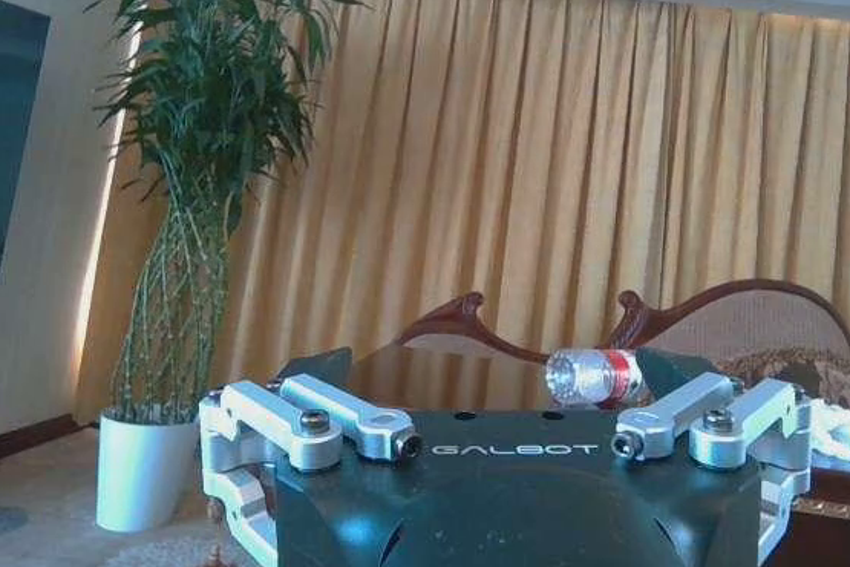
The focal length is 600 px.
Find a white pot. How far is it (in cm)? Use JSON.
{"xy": [144, 460], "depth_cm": 191.1}
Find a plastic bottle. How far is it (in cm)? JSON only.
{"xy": [582, 376], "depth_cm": 69.7}
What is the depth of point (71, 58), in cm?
246.2
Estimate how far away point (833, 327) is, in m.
2.079
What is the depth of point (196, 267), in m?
2.102
